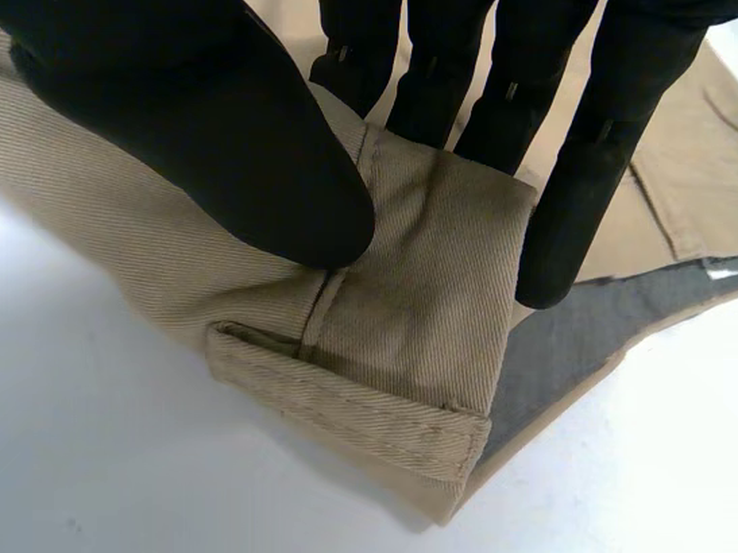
> The spot at pixel (116, 329) or the spot at pixel (713, 437), farther from camera? Use a full sentence.
Between the spot at pixel (116, 329) and the spot at pixel (713, 437), the object deeper in the scene is the spot at pixel (713, 437).
> I want the one farther from the camera, the spot at pixel (691, 452) or the spot at pixel (495, 476). Use a full sentence.
Comparing the spot at pixel (495, 476) and the spot at pixel (691, 452), the more distant object is the spot at pixel (691, 452).
> How far off is the spot at pixel (702, 548) from whoever took this picture? Use a full sentence.
The spot at pixel (702, 548) sits 6.2 inches from the camera.
> Which is nearest the camera out of the spot at pixel (393, 173) and the spot at pixel (153, 387)? Use a full sentence.
Between the spot at pixel (393, 173) and the spot at pixel (153, 387), the one closer to the camera is the spot at pixel (153, 387).
> Find the distance between the spot at pixel (495, 476) and the spot at pixel (713, 437). Use a full sentence.
As the crow flies, the spot at pixel (495, 476) to the spot at pixel (713, 437) is 3.9 inches.
> What's the as-the-crow-flies distance from the spot at pixel (702, 548) to the spot at pixel (393, 173)? Use a full sentence.
From the spot at pixel (702, 548) to the spot at pixel (393, 173) it is 5.8 inches.
> how far is the spot at pixel (116, 329) from the spot at pixel (153, 387) in real life
Use a full sentence.
The straight-line distance between the spot at pixel (153, 387) and the spot at pixel (116, 329) is 0.6 inches.
